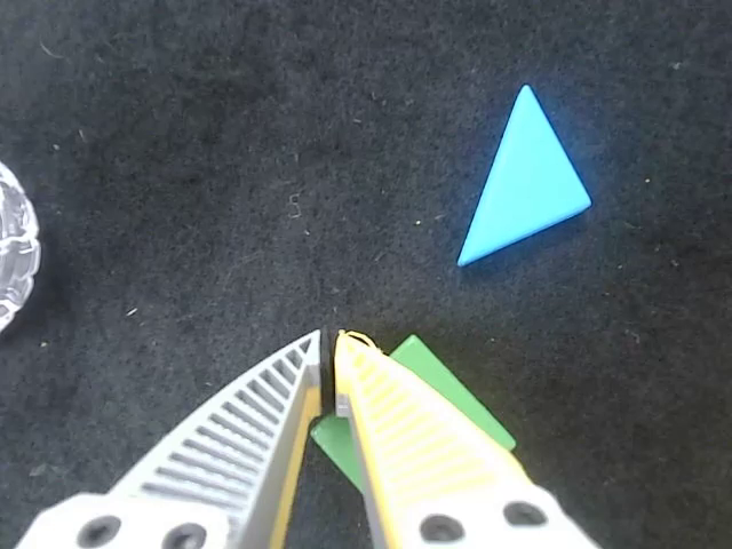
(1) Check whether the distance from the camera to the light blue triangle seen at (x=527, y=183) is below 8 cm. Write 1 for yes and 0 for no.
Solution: 0
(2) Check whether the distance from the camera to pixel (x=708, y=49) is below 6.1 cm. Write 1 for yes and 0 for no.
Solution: 0
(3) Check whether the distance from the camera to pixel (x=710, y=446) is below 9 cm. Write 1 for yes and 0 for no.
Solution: 0
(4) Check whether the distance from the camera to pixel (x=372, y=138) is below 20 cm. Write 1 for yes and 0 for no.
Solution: 1
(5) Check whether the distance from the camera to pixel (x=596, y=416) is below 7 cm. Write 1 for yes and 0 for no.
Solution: 0
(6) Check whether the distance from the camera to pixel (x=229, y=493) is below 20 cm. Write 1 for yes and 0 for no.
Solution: 1
